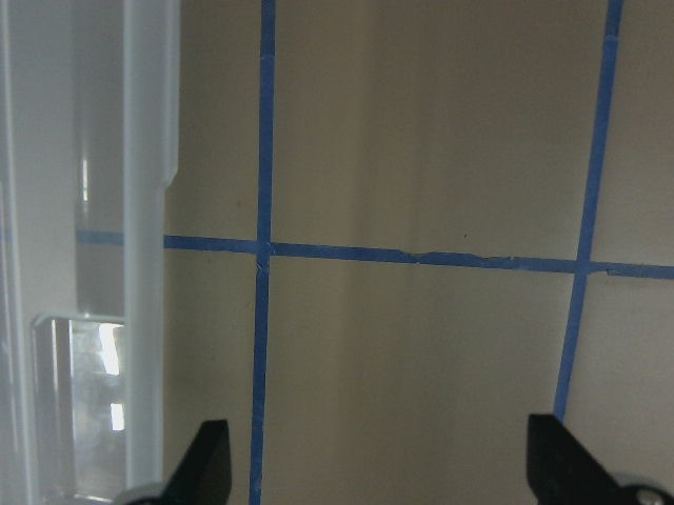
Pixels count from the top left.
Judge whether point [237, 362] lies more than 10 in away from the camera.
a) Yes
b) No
a
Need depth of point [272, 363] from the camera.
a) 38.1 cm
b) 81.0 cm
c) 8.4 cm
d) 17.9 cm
a
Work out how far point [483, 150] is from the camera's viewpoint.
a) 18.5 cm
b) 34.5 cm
b
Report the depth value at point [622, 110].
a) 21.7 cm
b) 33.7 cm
b
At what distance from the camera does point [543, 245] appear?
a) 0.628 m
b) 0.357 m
b
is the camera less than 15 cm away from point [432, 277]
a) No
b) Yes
a
